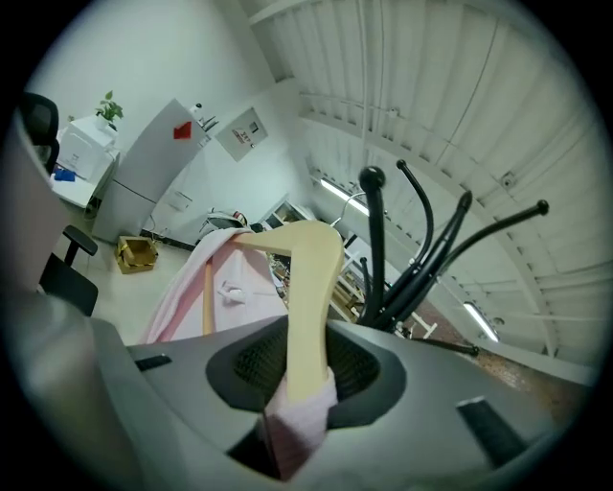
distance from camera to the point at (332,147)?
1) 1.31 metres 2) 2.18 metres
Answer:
2
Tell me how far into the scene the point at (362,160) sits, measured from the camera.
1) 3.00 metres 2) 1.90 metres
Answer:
2
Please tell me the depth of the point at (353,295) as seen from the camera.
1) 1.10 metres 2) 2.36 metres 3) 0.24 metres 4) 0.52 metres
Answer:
2
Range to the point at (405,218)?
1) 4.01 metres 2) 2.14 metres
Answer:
2
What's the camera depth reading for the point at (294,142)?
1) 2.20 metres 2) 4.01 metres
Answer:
1
